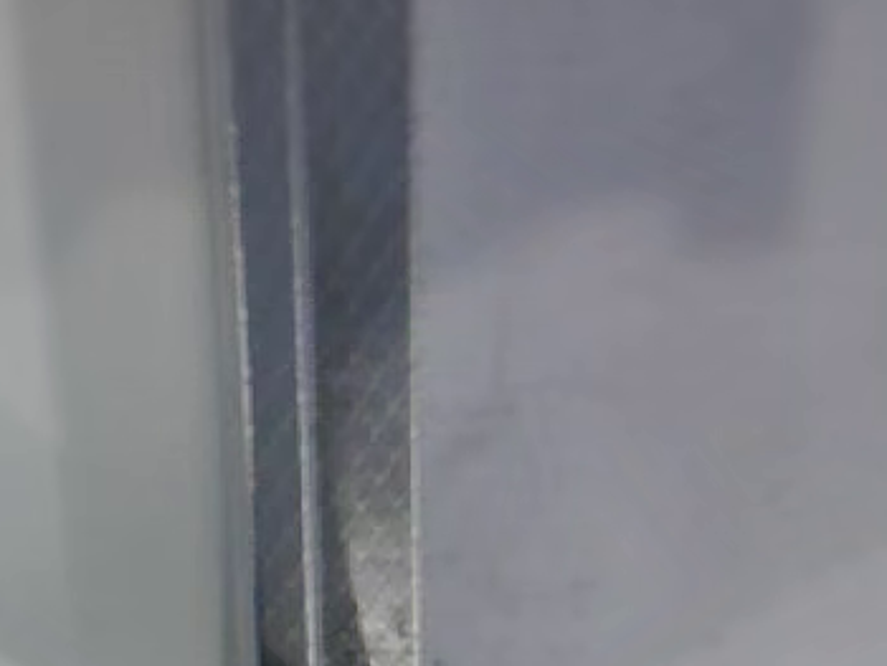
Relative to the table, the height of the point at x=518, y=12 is zero inches.
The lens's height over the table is four inches.
